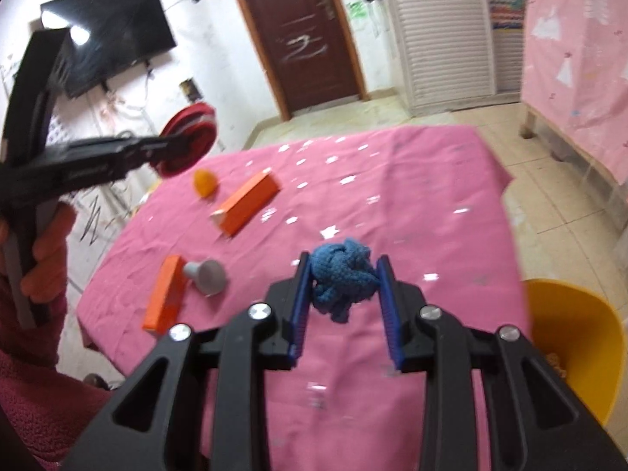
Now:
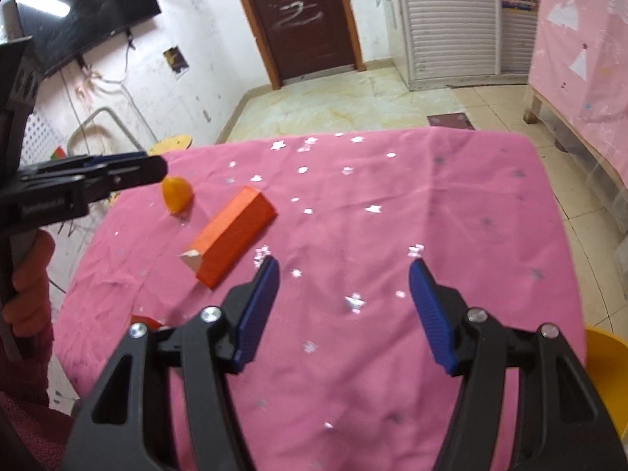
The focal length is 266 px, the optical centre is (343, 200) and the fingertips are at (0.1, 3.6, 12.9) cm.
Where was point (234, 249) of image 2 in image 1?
[250, 209]
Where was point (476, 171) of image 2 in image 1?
[425, 150]
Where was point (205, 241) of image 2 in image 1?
[229, 203]
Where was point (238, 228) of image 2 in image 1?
[253, 195]
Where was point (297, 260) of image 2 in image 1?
[293, 212]
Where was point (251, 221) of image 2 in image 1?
[262, 192]
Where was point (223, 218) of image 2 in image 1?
[242, 189]
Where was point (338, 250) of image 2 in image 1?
[321, 204]
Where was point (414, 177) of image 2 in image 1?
[379, 158]
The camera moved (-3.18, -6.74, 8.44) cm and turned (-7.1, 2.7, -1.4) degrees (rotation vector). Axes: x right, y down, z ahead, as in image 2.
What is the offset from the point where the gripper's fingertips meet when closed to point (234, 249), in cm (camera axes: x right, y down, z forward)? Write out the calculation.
In image 1: (250, 209)
Lens distortion: small
Without the rotation = (250, 209) rotated by (7.1, -2.7, 1.4) degrees = (235, 173)
Parallax in y = 173 - 249 = -76 px
Pixels from centre = 173 - 200 = -27 px
Depth = (focal length · move down - pixels from centre · move ahead) / parallax = (266 · (-6.74) - (-27) · 8.44) / (-76) = (-1792.84 - (-227.88)) / (-76) = -1564.96 / (-76) = 20.6 cm
Right of the camera ≈ -9.1 cm
Down from the camera ≈ 4.0 cm
From the fingertips = (right, down, depth) - fingertips = (-9.1, 4.0, 20.6) - (0.1, 3.6, 12.9) = (-9.2, 0.4, 7.7) cm
Between the fingers? no
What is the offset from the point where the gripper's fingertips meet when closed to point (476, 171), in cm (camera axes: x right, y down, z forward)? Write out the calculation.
In image 1: (425, 150)
Lens distortion: too large to triangulate
Estimated depth ≈ 21.0 cm
Right of the camera ≈ 11.5 cm
Down from the camera ≈ -2.6 cm
From the fingertips = (right, down, depth) - fingertips = (11.5, -2.6, 21.0) - (0.1, 3.6, 12.9) = (11.4, -6.2, 8.1) cm
Between the fingers? no
